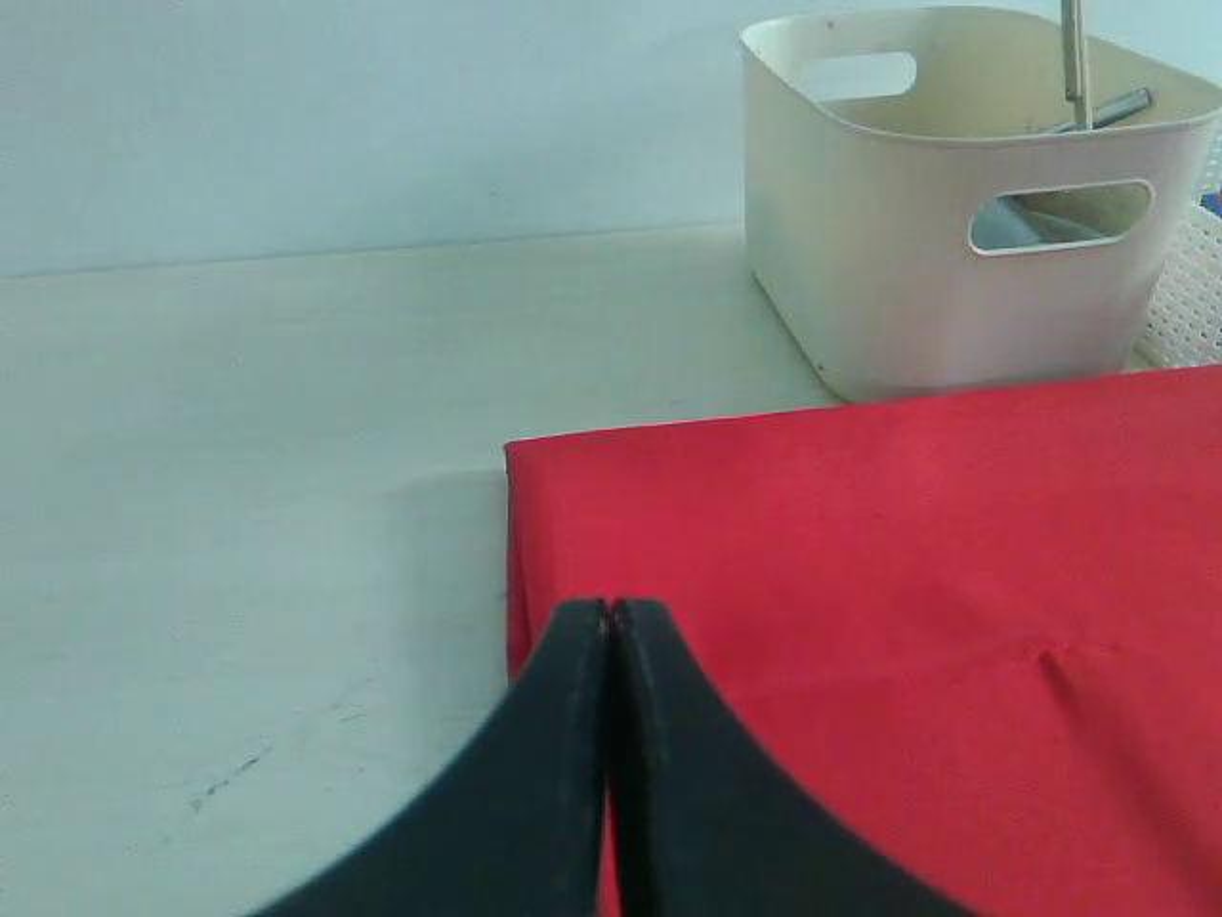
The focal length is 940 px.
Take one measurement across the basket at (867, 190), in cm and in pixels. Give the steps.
True size ≈ 22.7 cm
Edges: (747, 206), (1188, 201)
Size in pixels = √((1188 - 747)² + (206 - 201)²) = 441 px
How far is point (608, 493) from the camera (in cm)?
40.1
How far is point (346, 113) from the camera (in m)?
0.612
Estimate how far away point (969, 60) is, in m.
0.580
